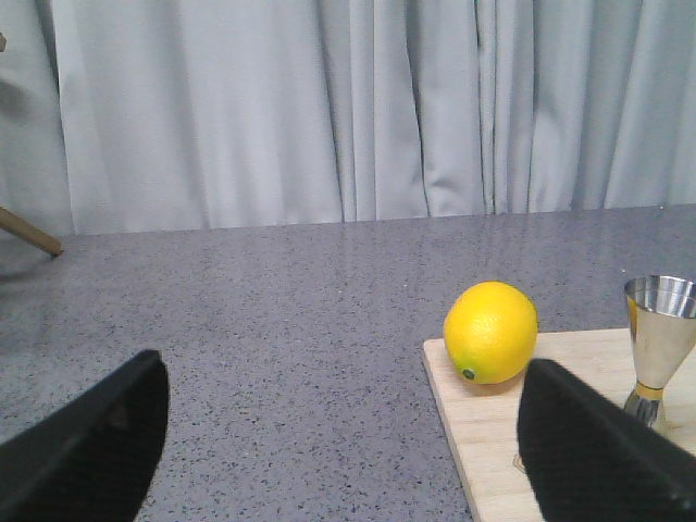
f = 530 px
[request] Is the lemon leftward or rightward of the gripper?
[reply] right
[request] How much more must the gripper move forward for its fingers to be level with the lemon, in cm? Digits only.
[reply] 23.5
